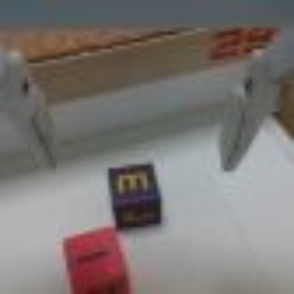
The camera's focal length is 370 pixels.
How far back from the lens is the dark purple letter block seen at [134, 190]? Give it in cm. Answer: 25.3 cm
